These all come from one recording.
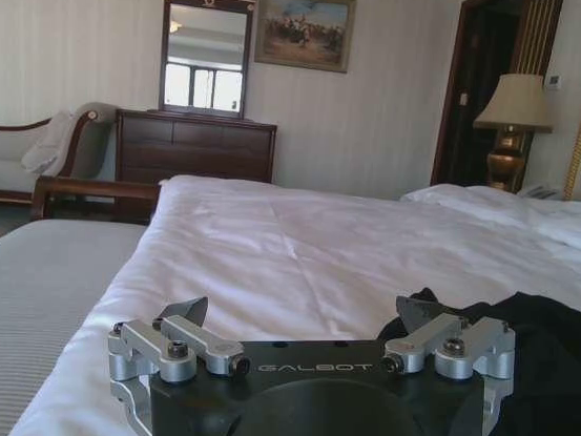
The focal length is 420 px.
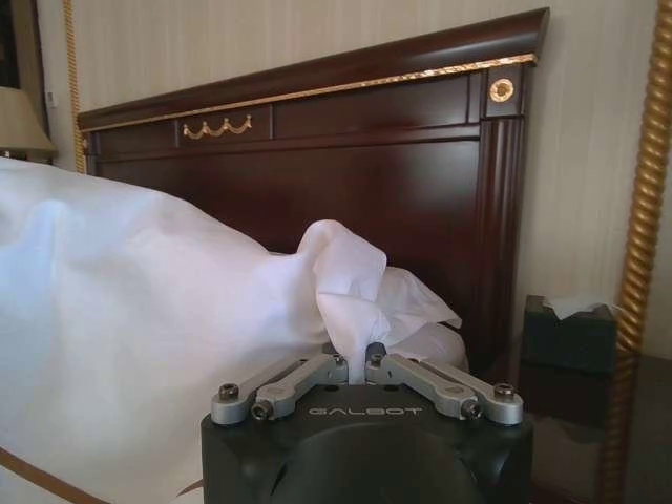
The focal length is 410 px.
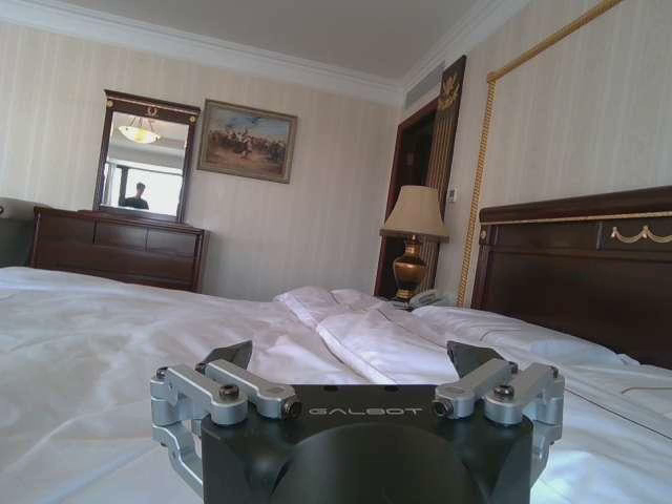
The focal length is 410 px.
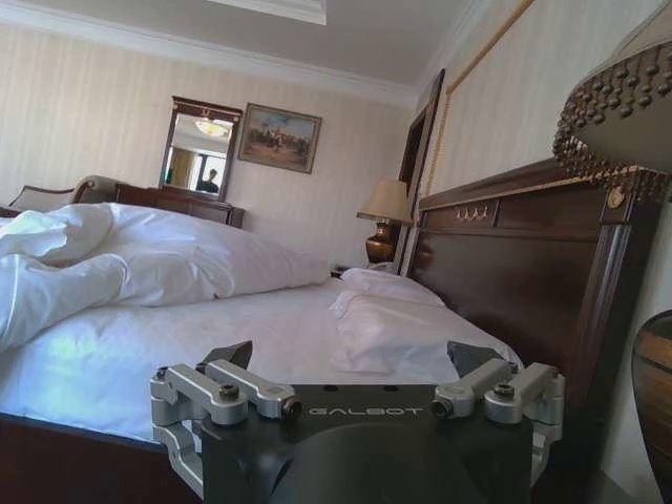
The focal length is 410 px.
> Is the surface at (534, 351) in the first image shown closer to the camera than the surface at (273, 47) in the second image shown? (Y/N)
Y
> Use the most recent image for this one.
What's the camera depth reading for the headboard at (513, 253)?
129.6 cm
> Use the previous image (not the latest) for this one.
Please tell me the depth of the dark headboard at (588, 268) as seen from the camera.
149.0 cm
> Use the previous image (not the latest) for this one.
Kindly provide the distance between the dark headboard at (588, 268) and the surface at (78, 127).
369.9 cm
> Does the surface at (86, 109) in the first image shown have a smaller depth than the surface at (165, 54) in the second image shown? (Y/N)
N
